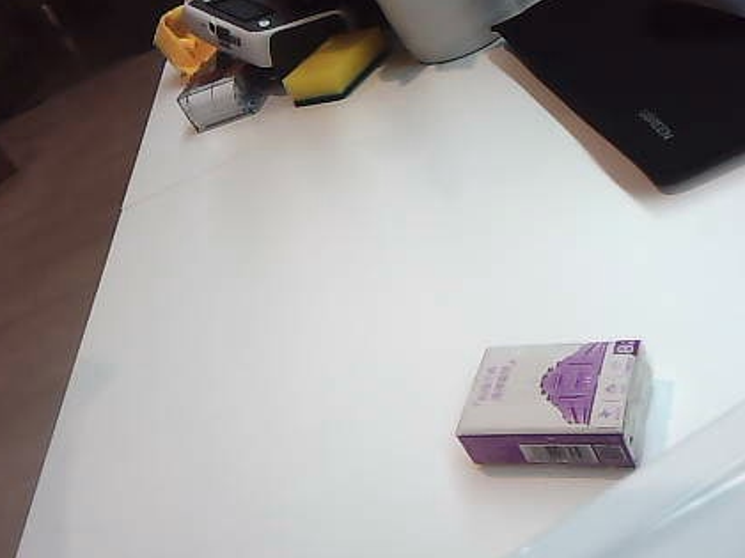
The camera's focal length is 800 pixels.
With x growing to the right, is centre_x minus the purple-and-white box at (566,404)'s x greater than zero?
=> no
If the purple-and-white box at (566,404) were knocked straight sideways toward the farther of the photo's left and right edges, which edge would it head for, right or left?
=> left
